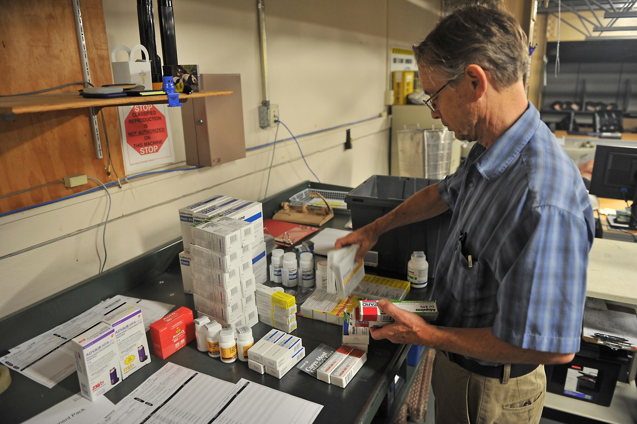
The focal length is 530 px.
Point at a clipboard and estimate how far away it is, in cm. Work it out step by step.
Pixel: (287, 232)
Opposite edges: (263, 229), (319, 229)
Span in pixels = 319 - 263 = 56 px
Real span ≈ 25.3 cm
Distance = focal length * real span / span in pixels = 530 * 25.3 / 56 = 239.4 cm
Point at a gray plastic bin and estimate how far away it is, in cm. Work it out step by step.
Pixel: (402, 236)
Opposite edges: (363, 181), (435, 264)
Span in pixels = sqrt((435 - 363)^2 + (264 - 181)^2) = 110 px
Real span ≈ 41.6 cm
Distance = focal length * real span / span in pixels = 530 * 41.6 / 110 = 200.4 cm
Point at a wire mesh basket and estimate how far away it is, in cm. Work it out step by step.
Pixel: (318, 202)
Opposite edges: (289, 197), (346, 204)
Span in pixels = sqrt((346 - 289)^2 + (204 - 197)^2) = 57 px
Real span ≈ 30.0 cm
Distance = focal length * real span / span in pixels = 530 * 30.0 / 57 = 278.9 cm
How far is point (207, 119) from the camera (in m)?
2.084
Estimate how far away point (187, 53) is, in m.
2.128
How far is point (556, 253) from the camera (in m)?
1.197
